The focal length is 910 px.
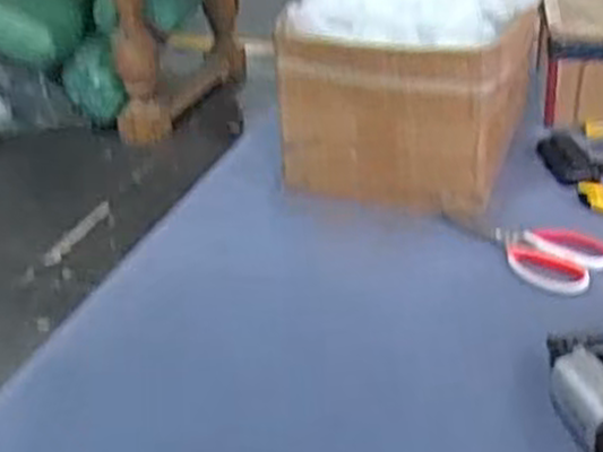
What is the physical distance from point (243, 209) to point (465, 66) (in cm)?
29.9

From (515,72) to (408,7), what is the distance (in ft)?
0.500

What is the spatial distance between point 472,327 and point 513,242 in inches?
5.11

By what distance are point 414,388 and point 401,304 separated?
95 millimetres

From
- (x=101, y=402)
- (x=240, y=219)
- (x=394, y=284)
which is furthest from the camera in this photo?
(x=240, y=219)

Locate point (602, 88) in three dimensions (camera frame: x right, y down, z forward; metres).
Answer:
(0.393, -0.180, 1.140)

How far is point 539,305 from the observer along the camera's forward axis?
850 millimetres

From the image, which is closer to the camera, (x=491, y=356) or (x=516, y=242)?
(x=491, y=356)

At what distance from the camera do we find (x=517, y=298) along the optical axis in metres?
0.859

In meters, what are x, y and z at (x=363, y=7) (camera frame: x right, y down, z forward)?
(0.072, -0.250, 1.021)

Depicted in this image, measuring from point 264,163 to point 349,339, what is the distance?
13.16 inches

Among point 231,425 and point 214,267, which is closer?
point 231,425

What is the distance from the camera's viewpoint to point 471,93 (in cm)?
92.5

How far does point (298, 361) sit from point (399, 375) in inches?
3.71

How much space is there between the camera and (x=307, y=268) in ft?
3.048

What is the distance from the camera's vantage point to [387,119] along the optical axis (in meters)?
1.013

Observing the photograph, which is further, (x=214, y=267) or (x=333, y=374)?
(x=214, y=267)

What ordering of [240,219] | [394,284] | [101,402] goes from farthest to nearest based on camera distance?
[240,219], [394,284], [101,402]

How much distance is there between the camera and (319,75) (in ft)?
3.245

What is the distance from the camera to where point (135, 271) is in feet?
3.160

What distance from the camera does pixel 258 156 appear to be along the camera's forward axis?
1.151 meters

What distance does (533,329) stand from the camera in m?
0.830

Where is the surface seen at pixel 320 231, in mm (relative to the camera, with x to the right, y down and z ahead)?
(23, 5, 981)
